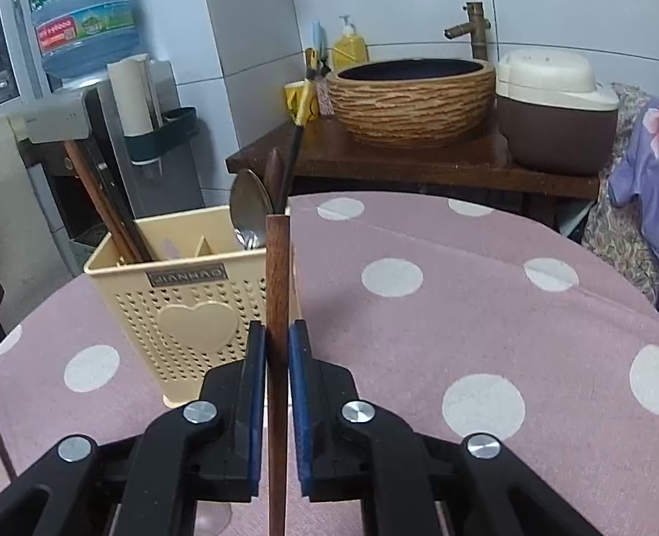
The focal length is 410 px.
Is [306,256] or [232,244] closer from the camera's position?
[232,244]

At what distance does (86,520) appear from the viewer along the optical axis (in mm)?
50

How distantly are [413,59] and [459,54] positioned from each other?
146 millimetres

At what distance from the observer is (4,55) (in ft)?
2.44

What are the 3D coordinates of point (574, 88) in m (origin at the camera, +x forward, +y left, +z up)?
(0.505, -0.393, 0.262)

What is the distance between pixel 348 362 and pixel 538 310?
0.648 ft

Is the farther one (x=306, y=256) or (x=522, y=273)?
(x=306, y=256)

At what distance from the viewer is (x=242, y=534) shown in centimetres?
22.9

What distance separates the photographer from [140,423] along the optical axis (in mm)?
312

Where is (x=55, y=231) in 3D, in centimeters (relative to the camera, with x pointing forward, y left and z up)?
(96.9, 77.8, 9.0)

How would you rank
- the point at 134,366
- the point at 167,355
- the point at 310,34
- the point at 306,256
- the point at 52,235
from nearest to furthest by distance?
1. the point at 167,355
2. the point at 134,366
3. the point at 306,256
4. the point at 52,235
5. the point at 310,34

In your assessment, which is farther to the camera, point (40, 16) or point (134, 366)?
point (40, 16)

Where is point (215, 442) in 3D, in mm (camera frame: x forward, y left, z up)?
(74, 21, -35)

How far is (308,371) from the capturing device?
94 millimetres

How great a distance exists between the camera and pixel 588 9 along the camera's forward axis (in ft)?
2.40

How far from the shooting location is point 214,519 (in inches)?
9.41

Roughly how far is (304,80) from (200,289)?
3.180 feet

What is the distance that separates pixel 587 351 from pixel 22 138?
1.23 m

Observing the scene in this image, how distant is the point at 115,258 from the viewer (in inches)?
10.87

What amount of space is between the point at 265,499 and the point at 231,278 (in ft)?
0.52

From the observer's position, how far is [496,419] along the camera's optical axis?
0.933ft

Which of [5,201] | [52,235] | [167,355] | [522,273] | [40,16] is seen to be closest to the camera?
[167,355]

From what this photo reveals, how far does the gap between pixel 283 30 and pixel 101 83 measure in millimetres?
563
